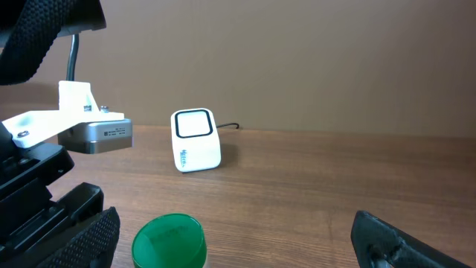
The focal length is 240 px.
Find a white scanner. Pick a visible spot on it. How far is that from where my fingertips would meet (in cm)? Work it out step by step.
Where the fingertips would meet: pixel (235, 222), depth ≈ 9.5 cm
White scanner: pixel (195, 141), depth ≈ 46.6 cm
Ahead = object depth - fingertip depth = 46.6 - 9.5 = 37.1 cm
Right of the fingertips ≈ -7.6 cm
Down from the fingertips ≈ -2.0 cm
Straight-line distance = √(ahead² + right² + down²) = √(37.1² + (-7.6)² + (-2.0)²) = 37.9 cm
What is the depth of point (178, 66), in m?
0.61
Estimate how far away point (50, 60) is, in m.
0.67
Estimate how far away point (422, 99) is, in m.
0.55
